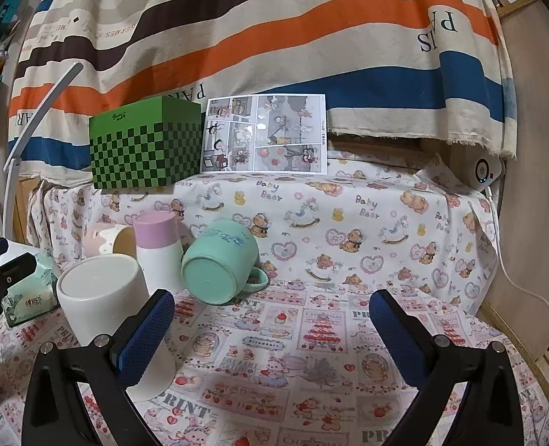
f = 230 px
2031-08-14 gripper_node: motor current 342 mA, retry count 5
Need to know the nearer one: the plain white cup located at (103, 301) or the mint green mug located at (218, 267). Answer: Closer: the plain white cup
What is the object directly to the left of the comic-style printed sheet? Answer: a green checkered box
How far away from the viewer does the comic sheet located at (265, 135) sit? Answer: The comic sheet located at (265, 135) sits about 39 cm away.
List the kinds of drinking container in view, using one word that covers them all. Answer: Cups
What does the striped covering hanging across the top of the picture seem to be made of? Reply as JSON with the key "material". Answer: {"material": "fabric"}
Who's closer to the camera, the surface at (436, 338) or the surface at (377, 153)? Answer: Looks like the surface at (436, 338).
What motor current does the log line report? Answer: 342 mA
